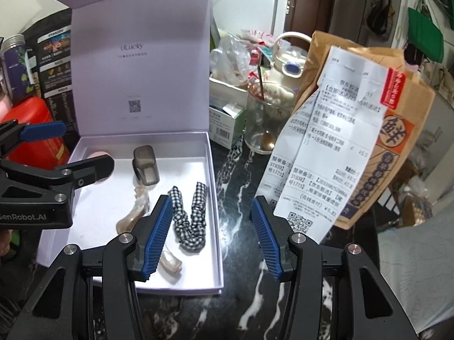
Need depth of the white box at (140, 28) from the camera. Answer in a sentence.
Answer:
The depth of the white box at (140, 28) is 228 mm.
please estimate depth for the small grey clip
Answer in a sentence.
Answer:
Measured from the camera, the small grey clip is 267 mm away.
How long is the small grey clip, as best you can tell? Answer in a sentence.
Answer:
The true length of the small grey clip, not its pixel size, is 60 mm.
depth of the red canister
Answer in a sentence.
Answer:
The range from the camera to the red canister is 222 mm.
